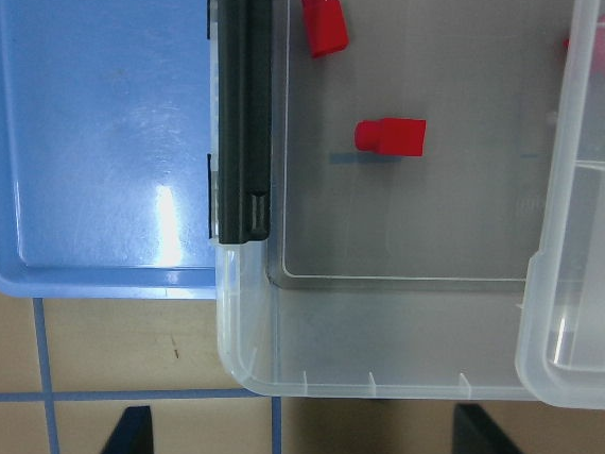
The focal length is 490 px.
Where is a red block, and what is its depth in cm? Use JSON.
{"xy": [391, 137], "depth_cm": 42.5}
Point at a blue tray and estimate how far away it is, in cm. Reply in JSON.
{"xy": [85, 68], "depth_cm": 45.6}
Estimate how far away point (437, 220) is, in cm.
47.7
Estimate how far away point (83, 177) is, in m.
0.47
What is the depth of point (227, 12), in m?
0.28
